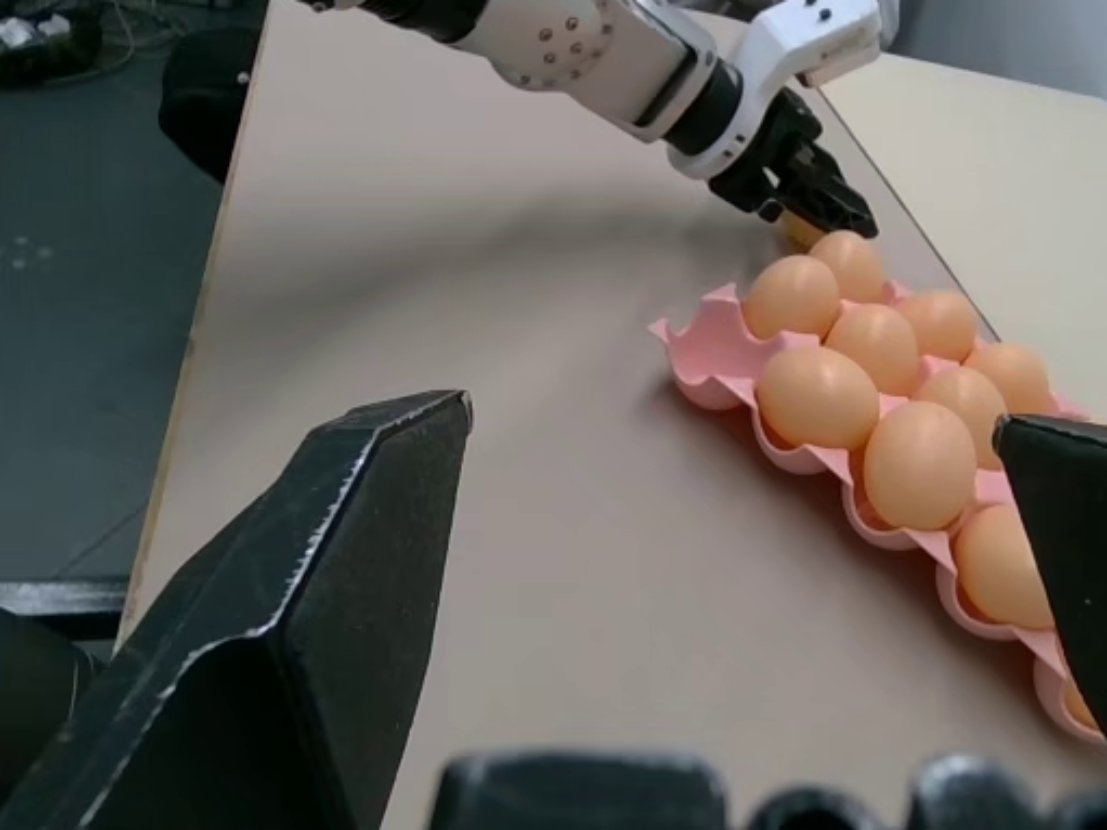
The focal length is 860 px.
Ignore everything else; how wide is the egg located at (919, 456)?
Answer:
0.039 m
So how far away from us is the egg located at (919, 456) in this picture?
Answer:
0.295 m
